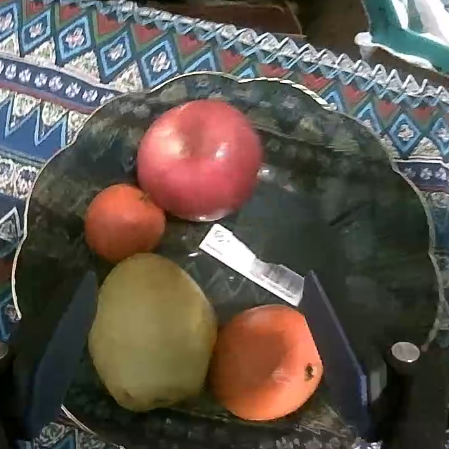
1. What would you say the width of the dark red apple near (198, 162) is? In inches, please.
Something like 2.8 in.
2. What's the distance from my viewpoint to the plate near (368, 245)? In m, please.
Somewhere near 0.247 m.
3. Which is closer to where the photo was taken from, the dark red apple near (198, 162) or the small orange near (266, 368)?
Looks like the small orange.
